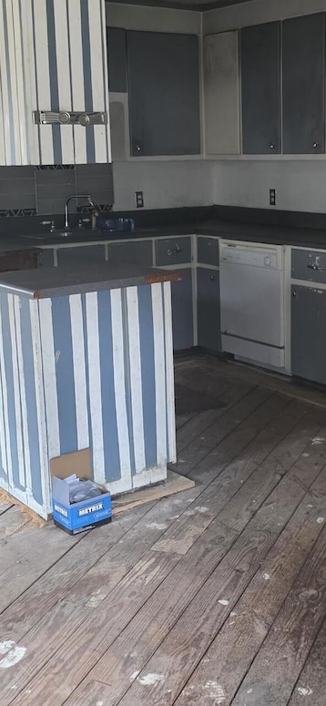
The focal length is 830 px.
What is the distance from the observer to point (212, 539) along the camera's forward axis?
3.22 m

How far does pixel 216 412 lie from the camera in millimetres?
4747

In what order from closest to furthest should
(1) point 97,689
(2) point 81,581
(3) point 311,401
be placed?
(1) point 97,689
(2) point 81,581
(3) point 311,401

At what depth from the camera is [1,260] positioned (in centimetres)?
458

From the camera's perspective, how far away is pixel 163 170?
21.2ft

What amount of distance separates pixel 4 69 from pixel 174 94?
9.24 feet

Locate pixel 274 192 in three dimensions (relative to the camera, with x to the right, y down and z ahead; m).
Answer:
(0.85, -1.22, 6.19)

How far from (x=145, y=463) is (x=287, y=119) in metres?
2.91

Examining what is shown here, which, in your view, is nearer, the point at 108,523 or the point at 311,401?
the point at 108,523

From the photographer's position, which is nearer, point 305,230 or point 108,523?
point 108,523

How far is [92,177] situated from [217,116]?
1069 mm

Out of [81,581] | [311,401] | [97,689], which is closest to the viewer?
[97,689]

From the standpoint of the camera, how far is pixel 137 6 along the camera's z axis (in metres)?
5.87

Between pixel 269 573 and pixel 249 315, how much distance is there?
274cm

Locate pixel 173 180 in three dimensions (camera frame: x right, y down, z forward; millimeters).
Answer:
(84, -1377, 6543)

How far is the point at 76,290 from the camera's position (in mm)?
3325

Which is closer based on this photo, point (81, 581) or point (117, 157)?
point (81, 581)

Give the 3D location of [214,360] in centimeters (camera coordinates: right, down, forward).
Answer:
(37, 5, 591)

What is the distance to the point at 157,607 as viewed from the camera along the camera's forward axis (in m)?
2.77

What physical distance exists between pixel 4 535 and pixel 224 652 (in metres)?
1.18

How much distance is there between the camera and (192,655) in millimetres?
2506

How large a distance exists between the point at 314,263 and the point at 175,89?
205 centimetres

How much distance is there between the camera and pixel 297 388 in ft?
16.9
